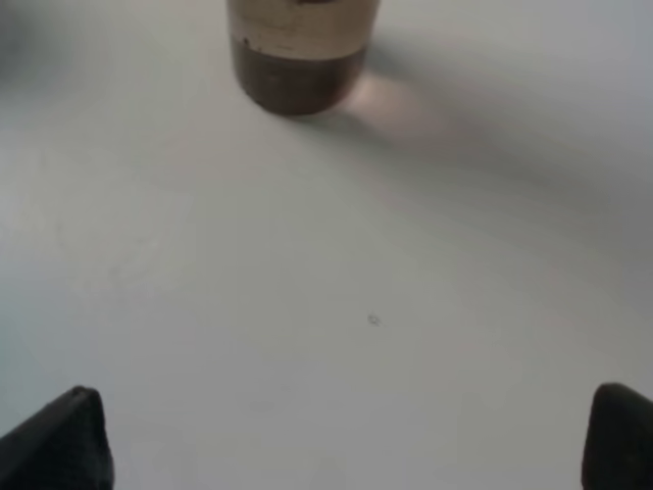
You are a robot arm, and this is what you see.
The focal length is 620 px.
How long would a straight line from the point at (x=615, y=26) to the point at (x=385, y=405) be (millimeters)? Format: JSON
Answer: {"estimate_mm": 255}
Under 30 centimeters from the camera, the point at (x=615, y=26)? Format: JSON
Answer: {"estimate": false}
